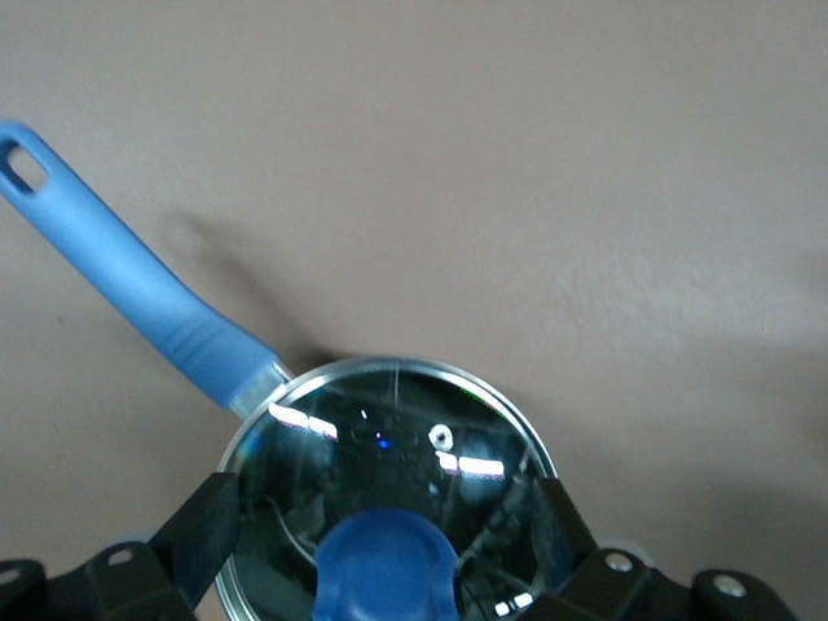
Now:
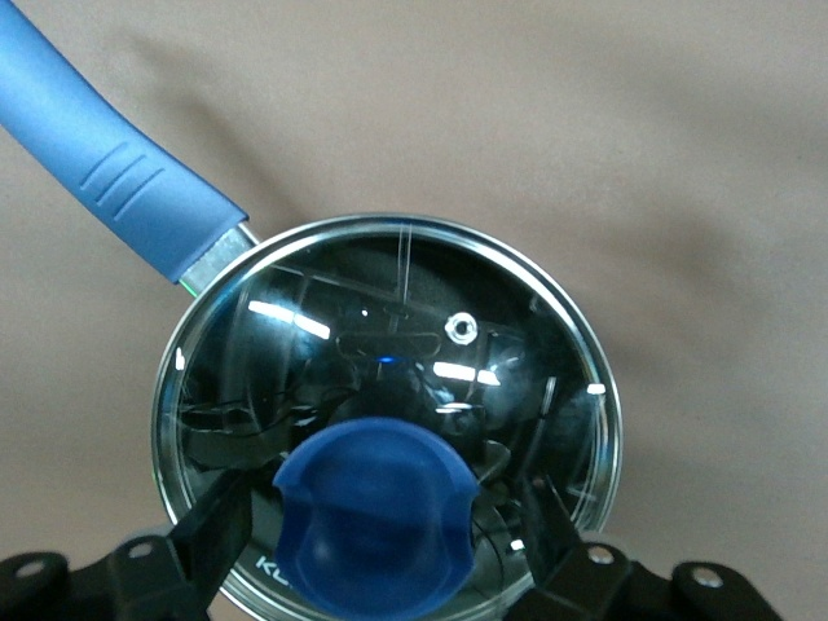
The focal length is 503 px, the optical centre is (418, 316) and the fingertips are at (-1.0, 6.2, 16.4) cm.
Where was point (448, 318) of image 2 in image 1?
[431, 427]
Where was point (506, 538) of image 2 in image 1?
[492, 603]
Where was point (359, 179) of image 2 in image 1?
[359, 311]
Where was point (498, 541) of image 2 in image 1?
[486, 605]
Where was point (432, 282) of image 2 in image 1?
[419, 392]
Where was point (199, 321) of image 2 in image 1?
[247, 438]
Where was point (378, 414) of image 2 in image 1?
[381, 505]
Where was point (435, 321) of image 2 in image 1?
[421, 422]
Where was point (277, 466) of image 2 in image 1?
[305, 549]
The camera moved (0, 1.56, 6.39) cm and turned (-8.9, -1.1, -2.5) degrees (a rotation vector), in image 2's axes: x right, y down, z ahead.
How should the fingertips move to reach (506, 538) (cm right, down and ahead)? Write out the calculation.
Same point in image 1: (492, 603)
Lens distortion: small
Corrected for the turn = (492, 603) rotated by (8.9, 1.1, 2.5) degrees = (486, 511)
Disparity in y = 511 - 538 = -27 px
Pixels from centre = 511 - 316 = 195 px
Depth = (focal length * move down - pixels from centre * move ahead) / disparity = (503 * 1.56 - 195 * 6.39) / (-27) = (784.68 - 1246.05) / (-27) = -461.37 / (-27) = 17.1 cm
Right of the camera = (x - centre x) * depth / focal length = (506 - 418) * 17.1 / 503 = 3.0 cm
Down from the camera = (y - centre y) * depth / focal length = (538 - 316) * 17.1 / 503 = 7.5 cm
Offset = (right, down, depth) - fingertips = (3.0, 7.5, 17.1) - (-1.0, 6.2, 16.4) = (4.0, 1.3, 0.7) cm
Between the fingers? maybe
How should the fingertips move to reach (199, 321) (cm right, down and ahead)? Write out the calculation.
Same point in image 1: (247, 438)
Lens distortion: small
Corrected for the turn = (247, 438) rotated by (8.9, 1.1, 2.5) degrees = (258, 350)
Disparity in x = 258 - 199 = 59 px
Pixels from centre = 258 - 418 = -160 px
Depth = (focal length * move right - pixels from centre * move ahead) / disparity = (503 * 0 - (-160) * 6.39) / 59 = (0 - (-1022.4)) / 59 = 1022.4 / 59 = 17.3 cm
Right of the camera = (x - centre x) * depth / focal length = (199 - 418) * 17.3 / 503 = -7.5 cm
Down from the camera = (y - centre y) * depth / focal length = (321 - 316) * 17.3 / 503 = 0.2 cm
Offset = (right, down, depth) - fingertips = (-7.5, 0.2, 17.3) - (-1.0, 6.2, 16.4) = (-6.5, -6.0, 0.9) cm
Between the fingers? no
